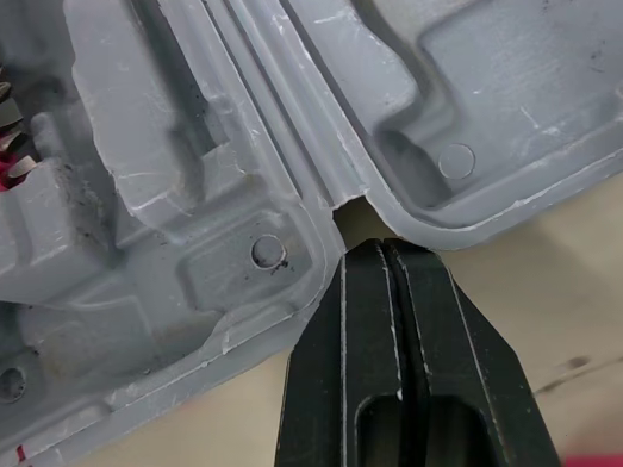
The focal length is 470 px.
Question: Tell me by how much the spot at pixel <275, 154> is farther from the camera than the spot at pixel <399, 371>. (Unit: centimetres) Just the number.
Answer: 3.4

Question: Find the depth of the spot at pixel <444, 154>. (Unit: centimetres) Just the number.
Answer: 9.5

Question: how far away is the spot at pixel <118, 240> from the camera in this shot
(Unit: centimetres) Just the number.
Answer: 11.2

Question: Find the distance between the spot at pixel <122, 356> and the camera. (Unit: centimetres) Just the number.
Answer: 11.2

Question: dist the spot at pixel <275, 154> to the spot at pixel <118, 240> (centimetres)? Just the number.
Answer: 4.5

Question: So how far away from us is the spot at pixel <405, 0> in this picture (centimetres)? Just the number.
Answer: 10.1

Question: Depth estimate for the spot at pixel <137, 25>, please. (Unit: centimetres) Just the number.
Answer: 11.4

